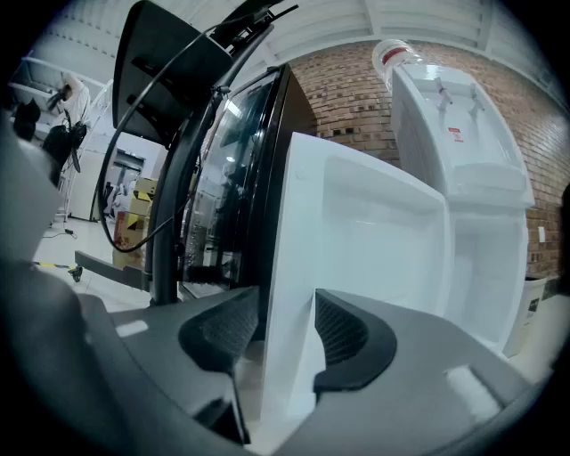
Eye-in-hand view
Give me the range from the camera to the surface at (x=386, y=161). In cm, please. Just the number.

52.1

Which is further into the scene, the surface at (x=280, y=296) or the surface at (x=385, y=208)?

surface at (x=385, y=208)

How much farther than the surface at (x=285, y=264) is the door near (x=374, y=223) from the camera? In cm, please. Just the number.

3.8

